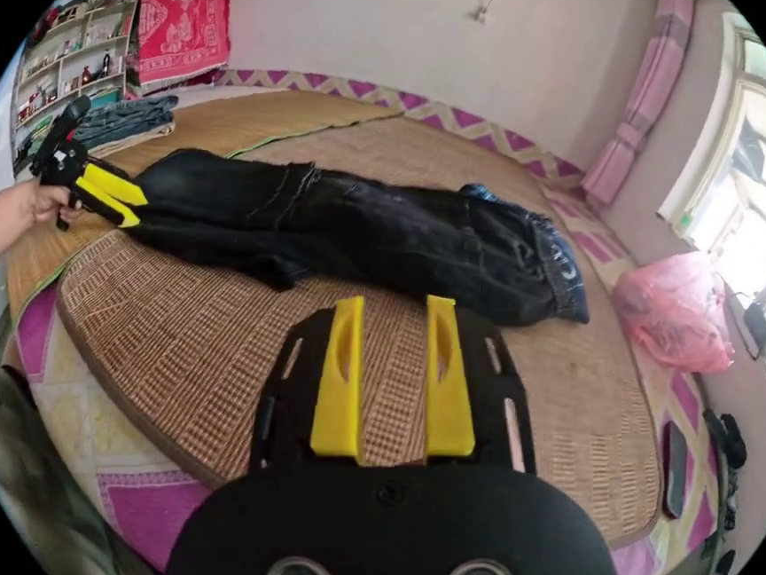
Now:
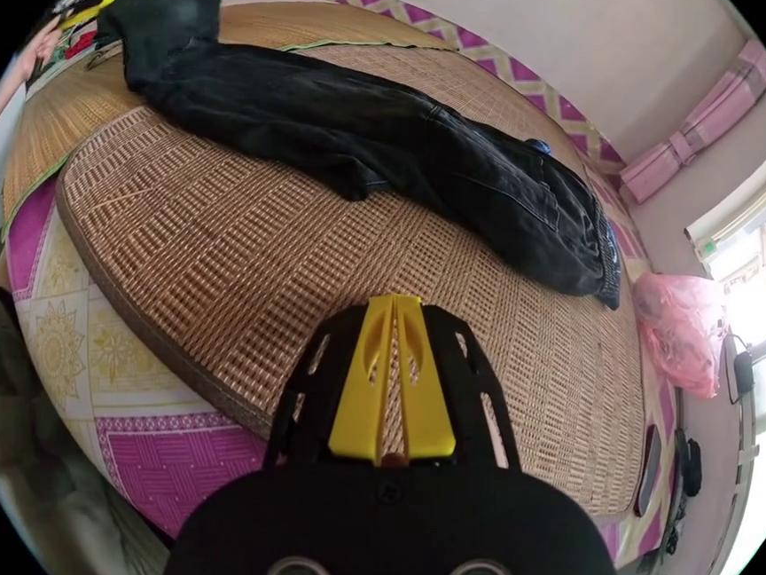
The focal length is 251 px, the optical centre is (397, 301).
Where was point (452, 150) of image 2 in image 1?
[362, 226]
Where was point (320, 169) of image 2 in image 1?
[253, 269]
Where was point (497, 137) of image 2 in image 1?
[423, 195]
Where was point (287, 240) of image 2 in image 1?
[228, 334]
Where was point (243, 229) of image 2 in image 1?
[195, 329]
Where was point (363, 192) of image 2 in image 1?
[289, 283]
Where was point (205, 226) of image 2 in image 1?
[167, 329]
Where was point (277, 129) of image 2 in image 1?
[217, 240]
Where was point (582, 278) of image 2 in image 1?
[525, 307]
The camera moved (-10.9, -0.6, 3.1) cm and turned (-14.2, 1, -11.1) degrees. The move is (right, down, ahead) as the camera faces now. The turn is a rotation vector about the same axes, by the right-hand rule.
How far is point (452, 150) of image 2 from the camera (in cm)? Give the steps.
Same point in image 1: (362, 226)
Lens distortion: too large to triangulate
Estimated depth ≈ 32.0 cm
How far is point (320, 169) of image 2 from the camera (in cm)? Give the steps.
Same point in image 1: (253, 269)
Lens distortion: too large to triangulate
Estimated depth ≈ 29.1 cm
